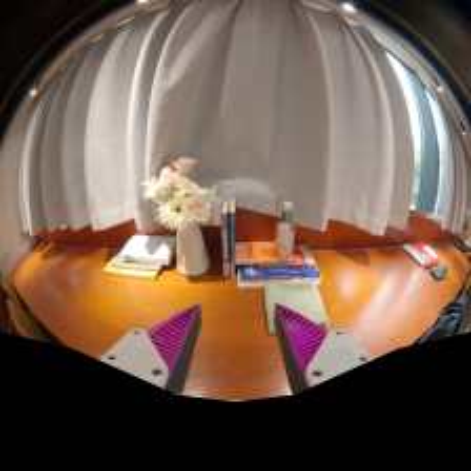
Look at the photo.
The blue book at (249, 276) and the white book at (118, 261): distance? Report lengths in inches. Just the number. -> 21.6
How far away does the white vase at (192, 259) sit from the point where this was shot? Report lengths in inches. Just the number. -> 24.5
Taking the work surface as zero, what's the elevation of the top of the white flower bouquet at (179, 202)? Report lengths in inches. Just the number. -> 15.0
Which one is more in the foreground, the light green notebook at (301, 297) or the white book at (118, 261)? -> light green notebook
